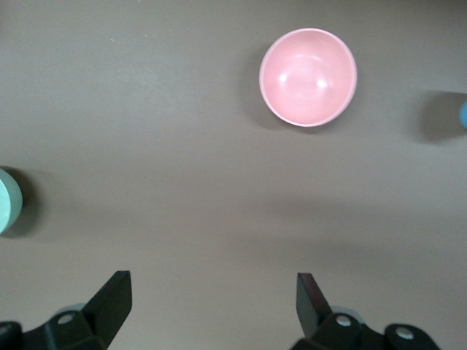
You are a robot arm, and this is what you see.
Operator: Please work out how wide the pink bowl at pixel column 308, row 76 is.
A: 13.9 centimeters
B: 27.2 centimeters
Robot: A
Operator: Find the distance between the green bowl at pixel column 9, row 201 and the camera.
A: 68.4 centimeters
B: 101.7 centimeters
C: 46.1 centimeters
D: 31.0 centimeters
Robot: C
